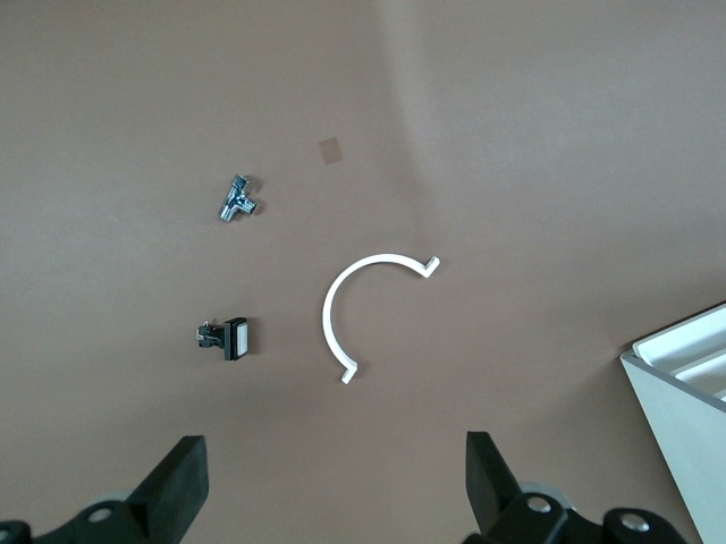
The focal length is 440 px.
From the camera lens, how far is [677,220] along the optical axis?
21.74 inches

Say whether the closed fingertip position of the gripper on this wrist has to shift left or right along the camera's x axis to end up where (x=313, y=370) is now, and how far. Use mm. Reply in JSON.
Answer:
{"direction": "left", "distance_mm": 60}

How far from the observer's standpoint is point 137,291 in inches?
22.76

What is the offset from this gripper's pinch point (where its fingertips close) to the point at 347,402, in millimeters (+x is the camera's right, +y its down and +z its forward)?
(-15, 107, 425)

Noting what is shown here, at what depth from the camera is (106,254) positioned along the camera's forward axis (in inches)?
22.55

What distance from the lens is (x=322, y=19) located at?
0.533 meters

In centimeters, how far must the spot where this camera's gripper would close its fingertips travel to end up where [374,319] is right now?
41.2

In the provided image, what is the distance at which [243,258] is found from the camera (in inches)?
22.47

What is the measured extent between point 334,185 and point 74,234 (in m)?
0.347

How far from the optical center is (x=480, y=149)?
1.799 ft

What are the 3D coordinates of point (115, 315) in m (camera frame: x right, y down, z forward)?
(-0.335, 0.052, 0.582)

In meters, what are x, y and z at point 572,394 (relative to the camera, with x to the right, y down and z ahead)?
(0.274, 0.157, 0.582)

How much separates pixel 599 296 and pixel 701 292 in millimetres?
131

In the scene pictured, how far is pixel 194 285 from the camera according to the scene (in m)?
0.576

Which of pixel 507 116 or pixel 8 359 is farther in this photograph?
pixel 8 359

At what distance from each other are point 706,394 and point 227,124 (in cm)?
60.3

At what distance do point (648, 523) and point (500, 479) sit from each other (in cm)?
3.4

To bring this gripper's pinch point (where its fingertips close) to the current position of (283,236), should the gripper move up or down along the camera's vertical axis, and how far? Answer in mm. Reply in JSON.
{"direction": "up", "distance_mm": 115}

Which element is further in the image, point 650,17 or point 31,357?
point 31,357

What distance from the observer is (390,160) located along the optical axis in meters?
0.552

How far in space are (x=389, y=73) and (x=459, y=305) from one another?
30.5 cm

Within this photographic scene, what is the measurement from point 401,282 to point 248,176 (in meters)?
0.237

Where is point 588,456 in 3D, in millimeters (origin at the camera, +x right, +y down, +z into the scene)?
(300, 243, 591)

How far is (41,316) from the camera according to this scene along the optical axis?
58.4 centimetres
